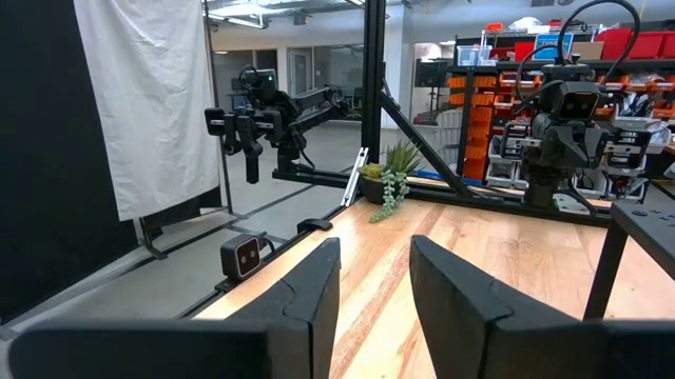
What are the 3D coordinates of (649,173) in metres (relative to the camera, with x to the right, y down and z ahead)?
(1.675, -0.097, 1.832)

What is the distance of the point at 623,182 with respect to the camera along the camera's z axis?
6.050 feet

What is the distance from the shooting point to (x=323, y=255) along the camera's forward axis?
3.48 inches

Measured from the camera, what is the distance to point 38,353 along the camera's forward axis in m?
0.035

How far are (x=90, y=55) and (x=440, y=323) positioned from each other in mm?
2133

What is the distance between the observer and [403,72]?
174.77 inches

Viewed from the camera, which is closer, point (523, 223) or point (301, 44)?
point (523, 223)

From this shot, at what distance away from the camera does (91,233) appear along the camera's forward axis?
176.9cm

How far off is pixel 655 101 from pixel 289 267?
7.022 ft

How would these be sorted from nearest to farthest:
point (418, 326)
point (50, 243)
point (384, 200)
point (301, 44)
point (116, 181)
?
point (418, 326), point (384, 200), point (50, 243), point (116, 181), point (301, 44)

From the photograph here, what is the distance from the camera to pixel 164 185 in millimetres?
2106

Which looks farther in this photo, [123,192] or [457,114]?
[457,114]

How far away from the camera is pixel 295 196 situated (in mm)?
3123

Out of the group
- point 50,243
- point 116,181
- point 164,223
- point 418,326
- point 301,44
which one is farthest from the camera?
point 301,44

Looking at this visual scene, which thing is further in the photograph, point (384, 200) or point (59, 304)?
point (59, 304)

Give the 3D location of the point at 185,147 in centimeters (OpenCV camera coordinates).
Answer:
(-98.6, -27.8, 220.0)

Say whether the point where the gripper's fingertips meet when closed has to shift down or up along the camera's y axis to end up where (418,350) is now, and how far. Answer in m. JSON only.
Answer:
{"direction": "down", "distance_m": 0.138}

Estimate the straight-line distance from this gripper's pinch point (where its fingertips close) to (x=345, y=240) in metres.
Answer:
0.463

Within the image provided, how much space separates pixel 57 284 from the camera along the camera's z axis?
164.0 centimetres

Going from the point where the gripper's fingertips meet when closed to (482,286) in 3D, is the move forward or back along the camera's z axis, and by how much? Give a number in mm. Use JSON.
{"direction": "back", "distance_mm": 39}

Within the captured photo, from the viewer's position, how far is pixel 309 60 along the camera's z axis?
4515 mm

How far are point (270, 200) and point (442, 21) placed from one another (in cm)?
305.2

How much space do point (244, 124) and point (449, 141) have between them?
7.161 feet

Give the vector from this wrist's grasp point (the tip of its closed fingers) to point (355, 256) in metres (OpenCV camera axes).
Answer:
(0.016, 0.080, 0.408)

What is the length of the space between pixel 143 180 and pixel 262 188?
4.469 feet

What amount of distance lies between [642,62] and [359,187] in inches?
71.81

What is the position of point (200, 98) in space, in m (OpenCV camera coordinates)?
(-0.893, -0.603, 2.221)
